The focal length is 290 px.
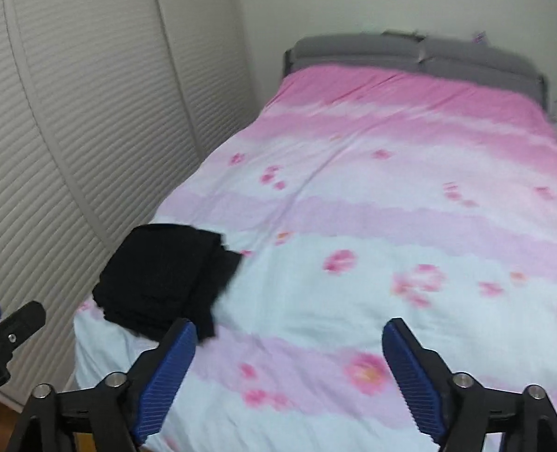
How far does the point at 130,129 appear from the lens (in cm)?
129.1

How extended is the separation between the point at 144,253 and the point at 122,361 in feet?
0.868

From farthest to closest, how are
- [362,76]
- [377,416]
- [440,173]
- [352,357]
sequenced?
[362,76]
[440,173]
[352,357]
[377,416]

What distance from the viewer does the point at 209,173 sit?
3.408ft

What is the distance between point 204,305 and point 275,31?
2258 mm

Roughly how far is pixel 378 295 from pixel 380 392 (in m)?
0.193

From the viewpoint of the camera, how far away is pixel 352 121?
1.146m

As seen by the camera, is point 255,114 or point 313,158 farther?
point 255,114

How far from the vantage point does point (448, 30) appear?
1.434 metres

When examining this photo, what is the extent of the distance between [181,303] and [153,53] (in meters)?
1.457

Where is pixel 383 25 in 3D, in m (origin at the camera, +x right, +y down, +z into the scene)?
(0.747, -1.489, 1.630)

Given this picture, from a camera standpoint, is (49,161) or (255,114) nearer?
(49,161)

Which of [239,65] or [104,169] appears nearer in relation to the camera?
[104,169]

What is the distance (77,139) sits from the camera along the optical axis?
0.998 meters

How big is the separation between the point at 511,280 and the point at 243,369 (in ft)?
1.959

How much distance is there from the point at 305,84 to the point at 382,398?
1539 millimetres

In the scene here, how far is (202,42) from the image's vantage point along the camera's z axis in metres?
1.644

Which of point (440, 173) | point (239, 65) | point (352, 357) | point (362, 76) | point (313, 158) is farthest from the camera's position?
point (239, 65)

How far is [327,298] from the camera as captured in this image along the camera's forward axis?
1.819 feet

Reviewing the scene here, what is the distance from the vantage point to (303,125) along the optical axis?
47.43 inches

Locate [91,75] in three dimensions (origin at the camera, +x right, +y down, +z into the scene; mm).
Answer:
(-855, -701, 972)

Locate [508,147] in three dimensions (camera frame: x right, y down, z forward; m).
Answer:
(0.891, -0.327, 0.827)

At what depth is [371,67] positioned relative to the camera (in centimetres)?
145.0
